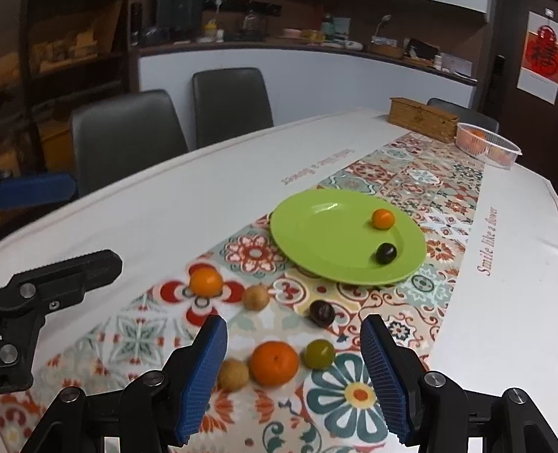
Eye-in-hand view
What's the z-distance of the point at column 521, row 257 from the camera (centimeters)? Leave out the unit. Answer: 40.8
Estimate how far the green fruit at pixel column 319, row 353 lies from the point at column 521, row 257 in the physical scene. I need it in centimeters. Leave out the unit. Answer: 43.2
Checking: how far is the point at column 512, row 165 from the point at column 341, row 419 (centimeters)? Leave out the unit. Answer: 104.2
